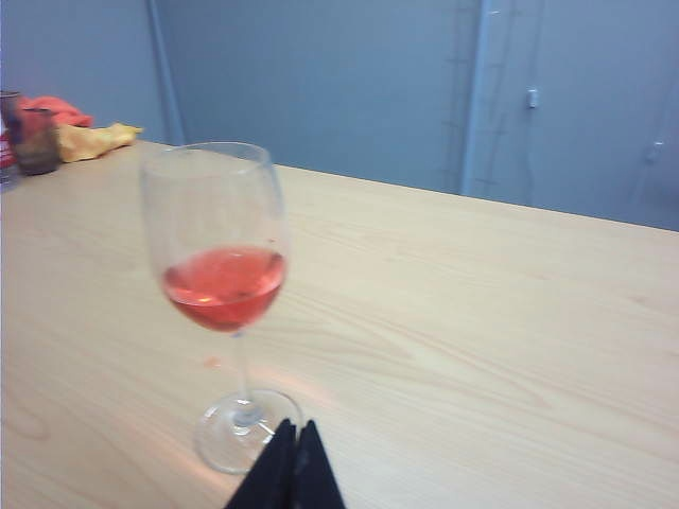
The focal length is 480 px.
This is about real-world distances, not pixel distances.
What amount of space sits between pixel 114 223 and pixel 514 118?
154.6 cm

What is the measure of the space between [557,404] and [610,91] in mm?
1593

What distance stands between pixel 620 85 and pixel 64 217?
167.8cm

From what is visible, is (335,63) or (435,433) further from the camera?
(335,63)

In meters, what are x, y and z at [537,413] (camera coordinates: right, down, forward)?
(0.144, 0.120, 0.365)

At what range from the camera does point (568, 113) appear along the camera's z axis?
1714mm

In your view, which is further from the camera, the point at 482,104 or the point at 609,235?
the point at 482,104

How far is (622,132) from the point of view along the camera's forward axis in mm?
1660

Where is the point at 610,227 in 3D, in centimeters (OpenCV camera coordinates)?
(35.4, -3.4, 64.8)

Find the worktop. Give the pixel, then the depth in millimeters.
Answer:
(509, 351), 428 millimeters

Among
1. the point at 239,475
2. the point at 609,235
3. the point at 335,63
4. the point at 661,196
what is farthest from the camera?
the point at 335,63

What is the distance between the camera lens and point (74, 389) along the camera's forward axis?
1.277ft

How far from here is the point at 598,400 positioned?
1.233 ft

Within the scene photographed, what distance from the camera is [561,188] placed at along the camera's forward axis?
183.1 cm

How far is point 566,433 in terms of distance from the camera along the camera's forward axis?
348 millimetres

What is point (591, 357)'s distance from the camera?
42.0 centimetres

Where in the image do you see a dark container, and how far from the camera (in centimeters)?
(32, 132), 85.6 centimeters

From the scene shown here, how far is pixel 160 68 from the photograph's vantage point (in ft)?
8.238

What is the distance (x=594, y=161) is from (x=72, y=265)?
1.721 m
